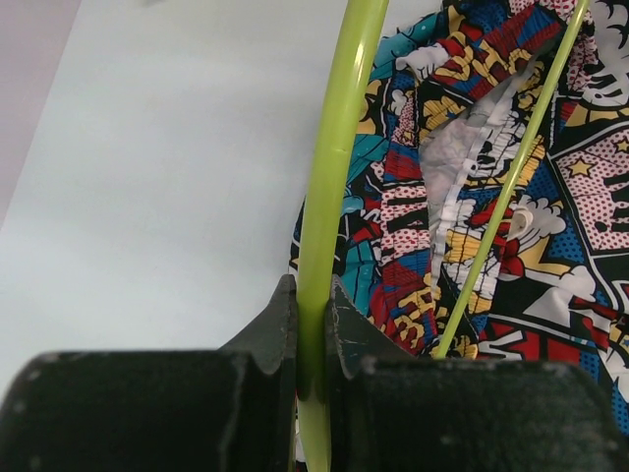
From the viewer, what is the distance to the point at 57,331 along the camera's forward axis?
1.469 ft

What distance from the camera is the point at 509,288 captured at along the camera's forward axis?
0.981 feet

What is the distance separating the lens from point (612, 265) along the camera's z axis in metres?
0.270

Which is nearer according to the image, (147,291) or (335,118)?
(335,118)

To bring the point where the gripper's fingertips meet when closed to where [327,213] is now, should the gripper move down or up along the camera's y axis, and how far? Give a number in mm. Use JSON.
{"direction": "up", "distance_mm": 24}

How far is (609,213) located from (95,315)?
0.507m

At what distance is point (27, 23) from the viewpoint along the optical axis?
480mm

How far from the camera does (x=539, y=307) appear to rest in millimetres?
278

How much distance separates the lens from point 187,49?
461mm

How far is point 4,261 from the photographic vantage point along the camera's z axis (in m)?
0.491

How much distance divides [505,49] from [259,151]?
0.242 metres

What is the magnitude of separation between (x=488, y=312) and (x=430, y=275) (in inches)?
2.26

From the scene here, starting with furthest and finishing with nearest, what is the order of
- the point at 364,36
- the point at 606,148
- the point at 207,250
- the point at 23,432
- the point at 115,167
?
the point at 115,167
the point at 207,250
the point at 606,148
the point at 364,36
the point at 23,432

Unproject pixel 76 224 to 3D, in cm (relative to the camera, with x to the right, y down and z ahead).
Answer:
(-29.6, -1.7, 46.6)

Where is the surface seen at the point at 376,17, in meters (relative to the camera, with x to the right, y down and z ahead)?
(0.014, -0.054, 0.093)

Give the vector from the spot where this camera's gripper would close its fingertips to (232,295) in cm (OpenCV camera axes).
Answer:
(-8.5, 4.0, 24.2)

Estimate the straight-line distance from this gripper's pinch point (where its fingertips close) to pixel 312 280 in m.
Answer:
0.041

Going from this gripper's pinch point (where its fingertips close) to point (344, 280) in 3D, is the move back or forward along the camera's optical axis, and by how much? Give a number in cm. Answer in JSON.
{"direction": "forward", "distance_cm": 18.5}

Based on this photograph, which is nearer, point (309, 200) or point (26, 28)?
point (309, 200)

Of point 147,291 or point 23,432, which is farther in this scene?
point 147,291

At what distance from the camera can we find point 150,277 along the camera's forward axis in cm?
42.3

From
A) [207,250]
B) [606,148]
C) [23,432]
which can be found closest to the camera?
[23,432]

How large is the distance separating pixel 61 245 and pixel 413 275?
42.4 centimetres

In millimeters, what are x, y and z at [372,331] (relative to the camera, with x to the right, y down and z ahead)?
(13, 22, 90)

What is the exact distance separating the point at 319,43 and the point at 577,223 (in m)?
0.303

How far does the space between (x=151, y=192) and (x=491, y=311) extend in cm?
37.4

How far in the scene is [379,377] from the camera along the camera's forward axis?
3.3 centimetres
